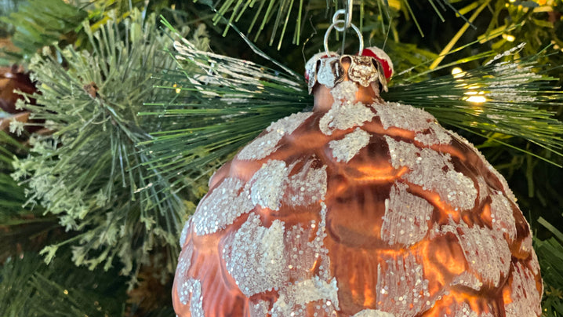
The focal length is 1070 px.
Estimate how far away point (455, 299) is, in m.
0.222
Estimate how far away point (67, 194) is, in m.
0.307
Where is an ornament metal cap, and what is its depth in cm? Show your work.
Pixel: (347, 62)
Opposite edges: (309, 59), (391, 65)
Span in pixels = √((391 − 309)² + (65 − 59)²) = 82 px
Physical span ≈ 1.9 cm
Distance from the camera = focal length × physical span / span in pixels = 1070 × 1.9 / 82 = 24.8 cm
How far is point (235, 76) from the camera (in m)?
0.268
